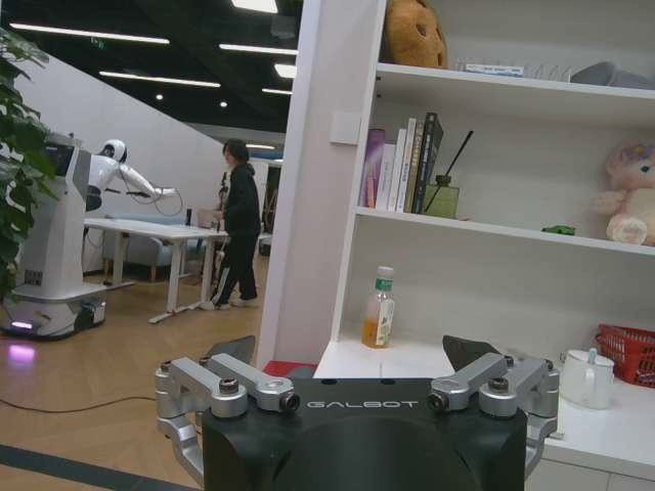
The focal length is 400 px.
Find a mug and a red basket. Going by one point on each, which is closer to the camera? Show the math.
Mug: pixel (587, 373), depth ≈ 79.7 cm
Red basket: pixel (628, 347), depth ≈ 98.6 cm
Depths: 79.7 < 98.6
Closer to the camera: mug
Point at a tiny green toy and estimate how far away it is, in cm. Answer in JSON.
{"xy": [560, 229], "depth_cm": 97.4}
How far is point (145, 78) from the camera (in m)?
5.640
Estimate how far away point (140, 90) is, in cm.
577.8
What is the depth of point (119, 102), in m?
4.435
